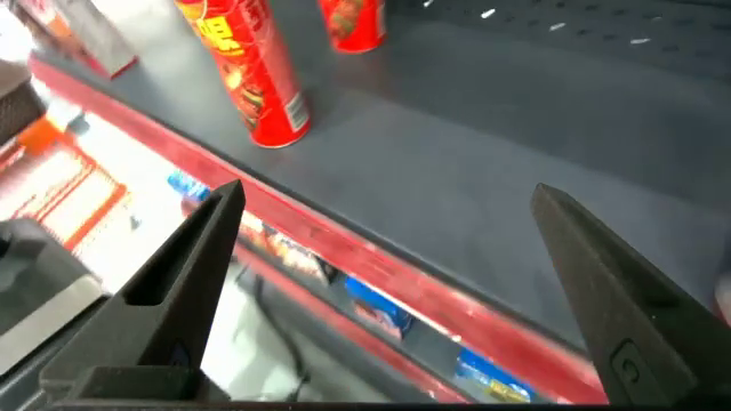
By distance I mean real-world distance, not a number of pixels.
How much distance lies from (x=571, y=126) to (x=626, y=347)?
0.985ft

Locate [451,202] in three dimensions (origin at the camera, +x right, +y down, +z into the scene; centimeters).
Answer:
(7.4, -0.3, 30.7)

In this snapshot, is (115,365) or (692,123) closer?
(115,365)

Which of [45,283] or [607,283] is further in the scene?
[45,283]

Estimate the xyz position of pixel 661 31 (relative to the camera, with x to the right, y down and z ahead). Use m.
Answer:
(0.302, -0.176, 0.371)

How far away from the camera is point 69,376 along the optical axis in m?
0.063

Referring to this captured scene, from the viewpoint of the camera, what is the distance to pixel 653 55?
1.175 ft

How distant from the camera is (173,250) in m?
0.091

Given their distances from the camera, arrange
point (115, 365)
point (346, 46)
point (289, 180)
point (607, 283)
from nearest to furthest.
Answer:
point (115, 365) → point (607, 283) → point (289, 180) → point (346, 46)

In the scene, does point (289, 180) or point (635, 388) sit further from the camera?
point (289, 180)

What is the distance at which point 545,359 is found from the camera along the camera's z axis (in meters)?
0.242

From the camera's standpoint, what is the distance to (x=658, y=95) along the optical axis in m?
0.331

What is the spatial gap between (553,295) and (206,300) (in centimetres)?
23.6

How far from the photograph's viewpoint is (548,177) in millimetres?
304

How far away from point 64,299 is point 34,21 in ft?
1.271

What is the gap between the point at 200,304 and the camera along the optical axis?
9.0 cm

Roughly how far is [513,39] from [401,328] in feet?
1.477

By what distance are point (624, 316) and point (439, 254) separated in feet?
0.677

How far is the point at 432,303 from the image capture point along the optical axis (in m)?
0.285

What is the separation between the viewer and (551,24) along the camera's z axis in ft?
1.343

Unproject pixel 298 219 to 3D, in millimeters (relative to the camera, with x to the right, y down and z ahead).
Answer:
(-57, 12, 341)

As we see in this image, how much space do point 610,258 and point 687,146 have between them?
298 millimetres

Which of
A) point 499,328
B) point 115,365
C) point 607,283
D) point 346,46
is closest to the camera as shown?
point 115,365
